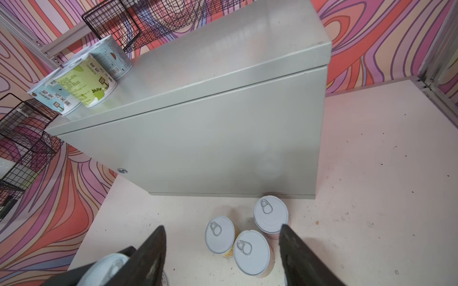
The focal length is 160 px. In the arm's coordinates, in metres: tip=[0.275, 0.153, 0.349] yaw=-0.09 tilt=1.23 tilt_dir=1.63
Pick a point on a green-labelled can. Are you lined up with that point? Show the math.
Green-labelled can: pixel (83, 78)
Where the gripper would land, going straight down: (281, 278)
Offset right in the picture ~ -0.230 m
Offset up in the picture ~ 0.242 m
Picture right, in the arm's axes = (cos(yaw), sin(yaw)) = (cos(-0.09), sin(-0.09)) = (0.996, -0.090)
Picture up, in the arm's axes = (-sin(yaw), cos(yaw)) = (0.090, 0.996)
Move = offset right * picture right + offset up * picture up = -0.230 * (0.996, -0.090) + 0.242 * (0.090, 0.996) = (-0.207, 0.262) m
Target = tip + move = (0.275, 0.153) + (-0.207, 0.262) = (0.068, 0.415) m
Length of the move = sqrt((-0.207)**2 + 0.262**2) = 0.334 m
Lined up (within 0.02 m)? 0.334 >= 0.02, so no
